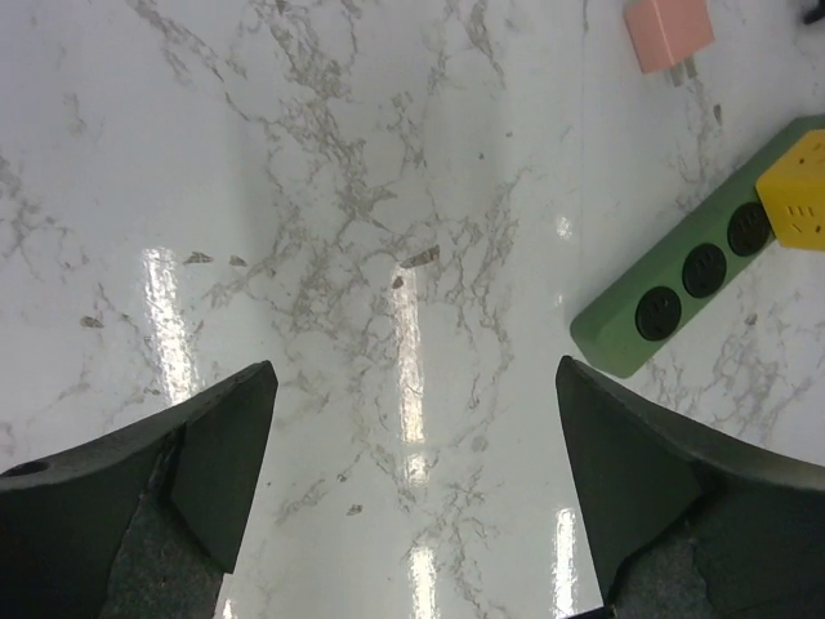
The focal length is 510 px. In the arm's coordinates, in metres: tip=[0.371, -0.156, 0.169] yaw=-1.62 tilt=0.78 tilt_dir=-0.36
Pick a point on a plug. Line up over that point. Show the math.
Plug: at (668, 29)
Where the gripper would land: (341, 307)
Gap right in the image ≈ 0.195 m
Gap up in the image ≈ 0.164 m
Image right, in the arm's axes = (cos(yaw), sin(yaw)) = (cos(-1.62), sin(-1.62)) = (-0.049, -0.999)
Image up, in the arm's axes = (-sin(yaw), cos(yaw)) = (0.999, -0.049)
Move = gap right * image right + gap up * image up = 0.195 * (-0.049, -0.999) + 0.164 * (0.999, -0.049) = (0.154, -0.203) m
Goal = tip + move = (0.371, -0.156) + (0.154, -0.203) = (0.525, -0.359) m
Length of the move = sqrt(0.154^2 + (-0.203)^2) = 0.255 m
Lined up already (within 0.02 m)? 0.255 >= 0.02, so no
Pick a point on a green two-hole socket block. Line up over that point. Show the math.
Green two-hole socket block: at (677, 277)
Where the gripper would land: (341, 307)
Gap right in the image ≈ 0.219 m
Gap up in the image ≈ 0.013 m
Image right, in the arm's axes = (cos(yaw), sin(yaw)) = (cos(-1.62), sin(-1.62)) = (-0.049, -0.999)
Image up, in the arm's axes = (-sin(yaw), cos(yaw)) = (0.999, -0.049)
Move = gap right * image right + gap up * image up = 0.219 * (-0.049, -0.999) + 0.013 * (0.999, -0.049) = (0.002, -0.219) m
Goal = tip + move = (0.371, -0.156) + (0.002, -0.219) = (0.373, -0.375) m
Length of the move = sqrt(0.002^2 + (-0.219)^2) = 0.219 m
Lined up already (within 0.02 m)? 0.219 >= 0.02, so no
